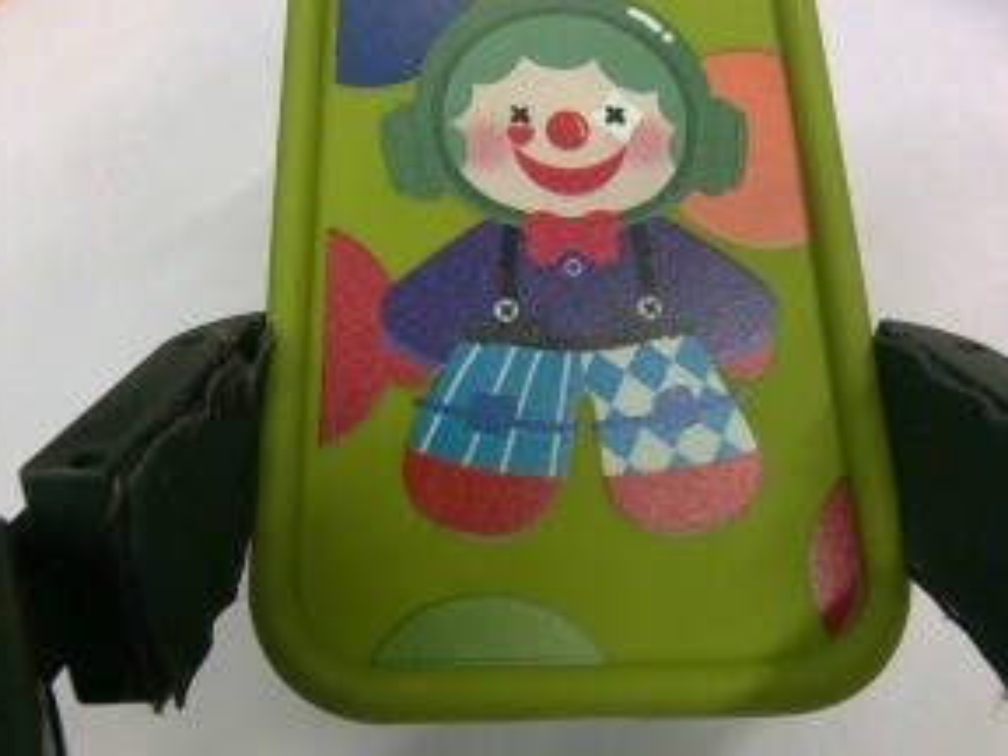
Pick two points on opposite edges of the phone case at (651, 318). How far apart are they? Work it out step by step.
True span ≈ 6.8 cm
Opposite edges: (271, 318), (866, 318)
Apparent span = 866 - 271 = 595 px
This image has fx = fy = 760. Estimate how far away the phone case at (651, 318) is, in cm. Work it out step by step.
Distance = focal length * true span / apparent span = 760 * 6.8 / 595 = 8.7 cm
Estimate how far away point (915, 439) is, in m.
0.080
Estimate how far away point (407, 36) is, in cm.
9.9
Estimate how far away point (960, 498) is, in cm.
7.2
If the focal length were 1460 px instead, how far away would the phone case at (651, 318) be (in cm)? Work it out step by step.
Distance = focal length * true span / apparent span = 1460 * 6.8 / 595 = 16.7 cm
